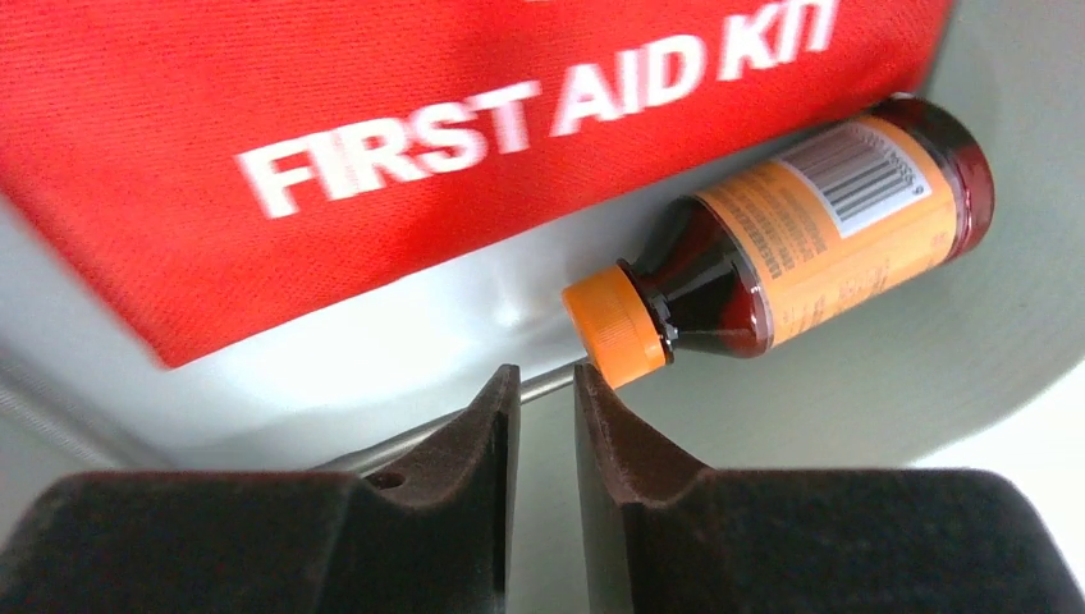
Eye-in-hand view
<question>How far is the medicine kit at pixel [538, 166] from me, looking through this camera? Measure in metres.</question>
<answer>Approximately 0.111 metres</answer>
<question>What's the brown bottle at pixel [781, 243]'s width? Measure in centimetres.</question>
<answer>Approximately 4.0 centimetres</answer>
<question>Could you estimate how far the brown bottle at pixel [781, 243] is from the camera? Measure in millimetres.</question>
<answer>Approximately 124 millimetres</answer>
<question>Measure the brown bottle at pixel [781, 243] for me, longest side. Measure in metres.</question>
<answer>Approximately 0.101 metres</answer>
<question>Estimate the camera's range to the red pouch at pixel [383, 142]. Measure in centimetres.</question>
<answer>Approximately 9.6 centimetres</answer>
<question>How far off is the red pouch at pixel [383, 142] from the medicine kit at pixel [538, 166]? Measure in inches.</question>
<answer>Approximately 1.2 inches</answer>
